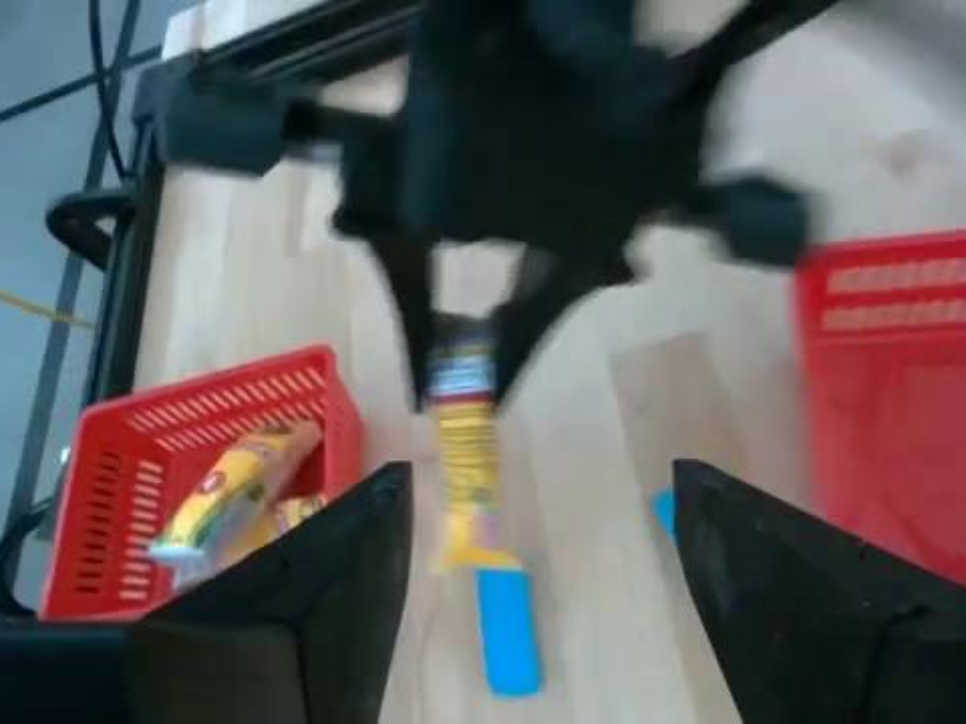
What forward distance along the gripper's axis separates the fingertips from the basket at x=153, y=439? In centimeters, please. The basket at x=153, y=439: 23.3cm.
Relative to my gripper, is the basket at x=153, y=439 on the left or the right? The answer is left.
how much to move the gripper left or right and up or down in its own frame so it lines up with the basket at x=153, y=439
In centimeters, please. Go 19.4cm to the left and 10.6cm down.
